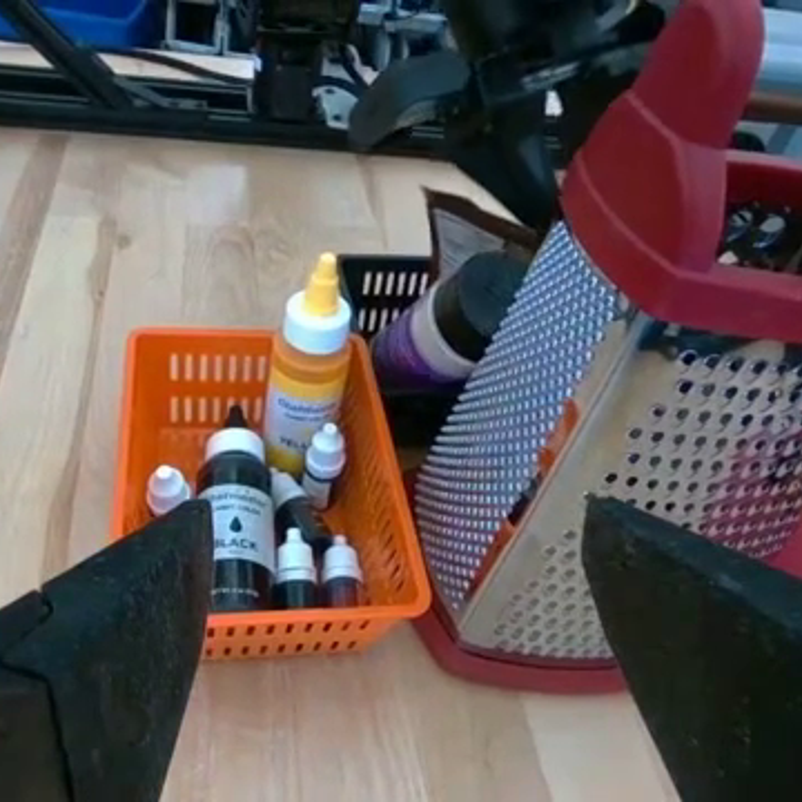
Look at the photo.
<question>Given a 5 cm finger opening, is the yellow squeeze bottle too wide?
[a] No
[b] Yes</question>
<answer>[a] No</answer>
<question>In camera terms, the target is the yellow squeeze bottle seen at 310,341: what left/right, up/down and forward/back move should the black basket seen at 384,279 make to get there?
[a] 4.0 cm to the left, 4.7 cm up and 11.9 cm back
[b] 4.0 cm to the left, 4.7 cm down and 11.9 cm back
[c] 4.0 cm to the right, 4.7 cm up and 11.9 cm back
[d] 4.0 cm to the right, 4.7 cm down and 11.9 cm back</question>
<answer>[b] 4.0 cm to the left, 4.7 cm down and 11.9 cm back</answer>
